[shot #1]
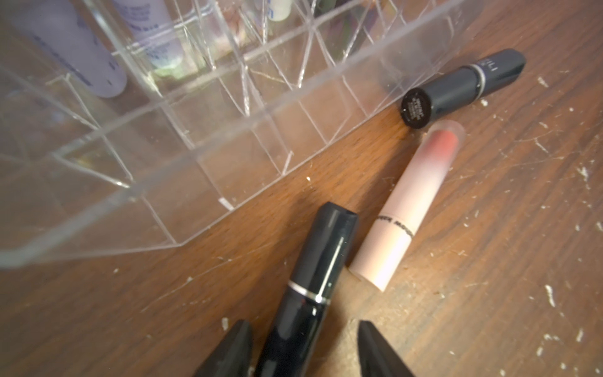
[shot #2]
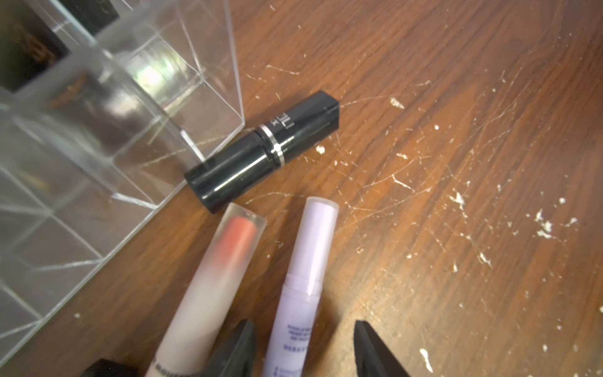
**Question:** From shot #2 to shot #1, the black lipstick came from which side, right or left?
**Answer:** Left

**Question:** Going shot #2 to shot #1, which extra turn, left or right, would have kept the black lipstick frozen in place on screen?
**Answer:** Right

